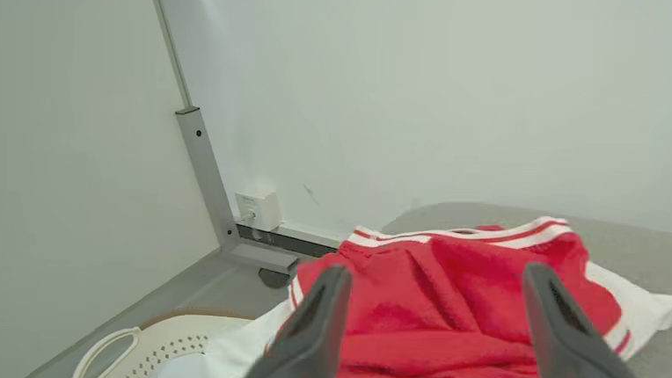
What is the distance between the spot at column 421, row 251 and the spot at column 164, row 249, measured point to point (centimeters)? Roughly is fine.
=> around 78cm
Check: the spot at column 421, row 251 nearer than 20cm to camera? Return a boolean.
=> false
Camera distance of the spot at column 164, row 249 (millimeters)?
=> around 934mm
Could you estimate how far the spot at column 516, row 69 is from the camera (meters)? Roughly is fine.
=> around 0.62m
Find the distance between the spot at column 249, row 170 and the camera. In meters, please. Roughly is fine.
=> around 1.10m
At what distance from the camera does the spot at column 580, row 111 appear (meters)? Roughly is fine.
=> around 0.58m
